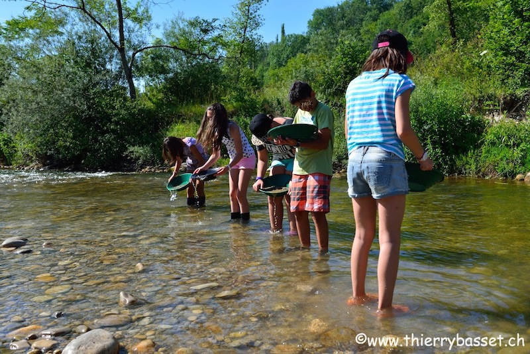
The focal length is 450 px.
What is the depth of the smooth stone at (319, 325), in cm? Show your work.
Opposite edges: (308, 325), (328, 325)
True span ≈ 12.9 cm
Span in the image = 328 - 308 = 20 px
Distance from the camera = focal length × true span / span in the image = 450 × 12.9 / 20 = 290.2 cm
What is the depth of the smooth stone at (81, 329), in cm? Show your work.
Opposite edges: (74, 331), (89, 326)
True span ≈ 10.4 cm
Span in the image = √((89 - 74)² + (331 - 326)²) = 16 px
Distance from the camera = focal length × true span / span in the image = 450 × 10.4 / 16 = 292.5 cm
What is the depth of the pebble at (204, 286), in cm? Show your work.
Opposite edges: (190, 289), (219, 283)
True span ≈ 25.3 cm
Span in the image = √((219 - 190)² + (289 - 283)²) = 30 px
Distance from the camera = focal length × true span / span in the image = 450 × 25.3 / 30 = 379.5 cm
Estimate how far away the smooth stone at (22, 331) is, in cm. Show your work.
Opposite edges: (6, 337), (41, 326)
True span ≈ 24.2 cm
Span in the image = √((41 - 6)² + (337 - 326)²) = 37 px
Distance from the camera = focal length × true span / span in the image = 450 × 24.2 / 37 = 294.3 cm
